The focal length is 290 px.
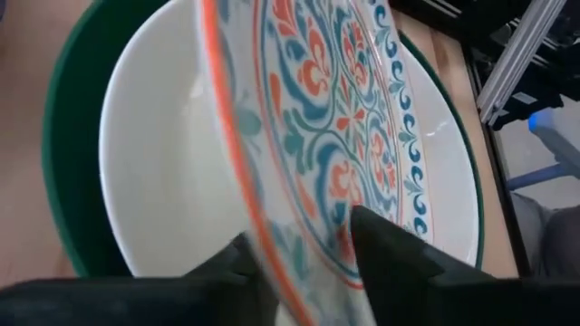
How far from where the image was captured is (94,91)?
0.345ft

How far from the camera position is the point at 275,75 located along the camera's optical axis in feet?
0.280

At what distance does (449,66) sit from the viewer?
31.5 centimetres

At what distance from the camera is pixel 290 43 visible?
95 millimetres

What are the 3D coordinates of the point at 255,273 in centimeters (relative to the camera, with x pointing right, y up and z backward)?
(-0.8, -2.2, -6.0)

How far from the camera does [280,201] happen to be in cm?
7.7

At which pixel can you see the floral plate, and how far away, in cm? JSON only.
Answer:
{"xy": [335, 118], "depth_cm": 11.2}

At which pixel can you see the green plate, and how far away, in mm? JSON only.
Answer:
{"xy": [69, 136], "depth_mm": 96}

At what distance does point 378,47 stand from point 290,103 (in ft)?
0.327

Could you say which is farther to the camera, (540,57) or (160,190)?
(540,57)

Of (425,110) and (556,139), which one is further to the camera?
(556,139)

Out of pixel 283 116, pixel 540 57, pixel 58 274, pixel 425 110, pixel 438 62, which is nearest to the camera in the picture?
pixel 283 116

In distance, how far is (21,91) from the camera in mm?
126

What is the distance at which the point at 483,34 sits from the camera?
338mm

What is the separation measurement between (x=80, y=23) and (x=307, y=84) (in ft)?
0.293

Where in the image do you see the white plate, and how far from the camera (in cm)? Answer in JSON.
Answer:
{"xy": [163, 172], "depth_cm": 11.9}

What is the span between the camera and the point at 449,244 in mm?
180

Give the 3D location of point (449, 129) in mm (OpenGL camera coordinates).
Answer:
(112, 25, -207)

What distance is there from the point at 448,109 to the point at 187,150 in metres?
0.181

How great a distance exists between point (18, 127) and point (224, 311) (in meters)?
0.140
